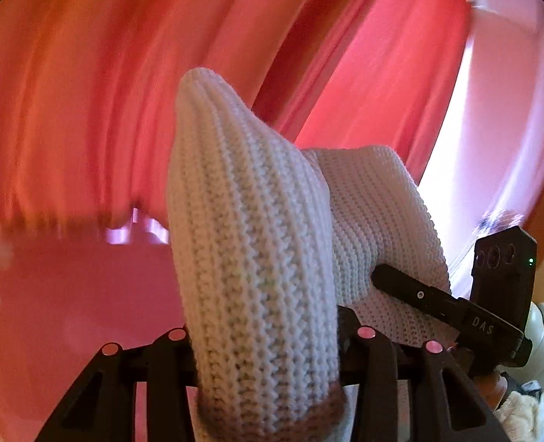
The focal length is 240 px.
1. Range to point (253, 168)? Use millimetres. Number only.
88
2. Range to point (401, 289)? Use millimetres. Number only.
154
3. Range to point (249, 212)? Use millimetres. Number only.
81
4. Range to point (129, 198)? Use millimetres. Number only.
506
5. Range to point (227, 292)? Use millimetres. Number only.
73
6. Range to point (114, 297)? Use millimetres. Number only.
372
